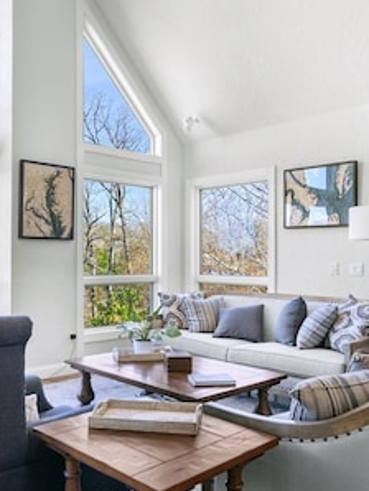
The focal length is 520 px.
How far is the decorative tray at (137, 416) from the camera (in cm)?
178.3
